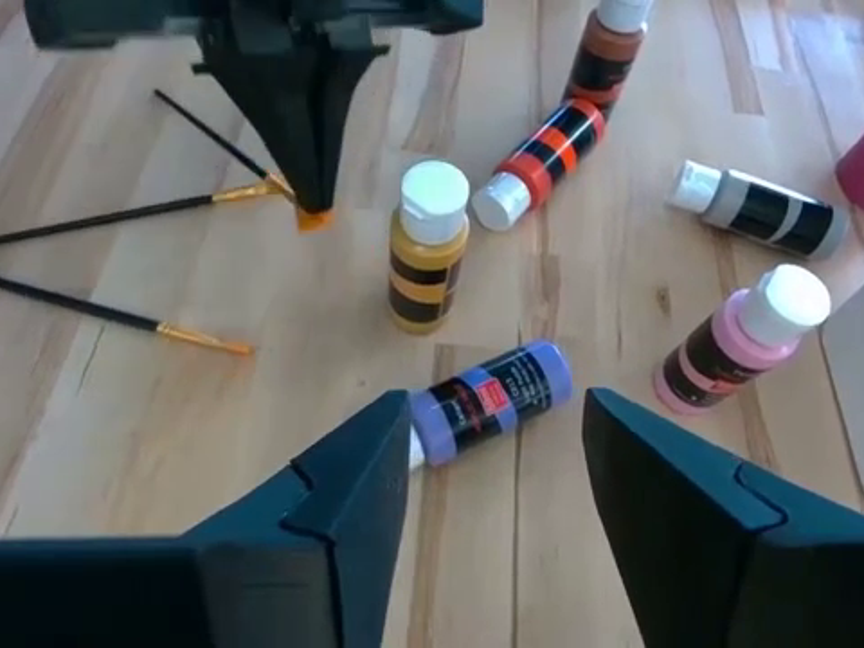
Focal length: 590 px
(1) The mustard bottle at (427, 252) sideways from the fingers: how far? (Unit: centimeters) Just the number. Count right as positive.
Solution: -2.2
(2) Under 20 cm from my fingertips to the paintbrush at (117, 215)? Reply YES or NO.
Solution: NO
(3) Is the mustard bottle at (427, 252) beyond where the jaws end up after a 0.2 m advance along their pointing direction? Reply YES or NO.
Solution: NO
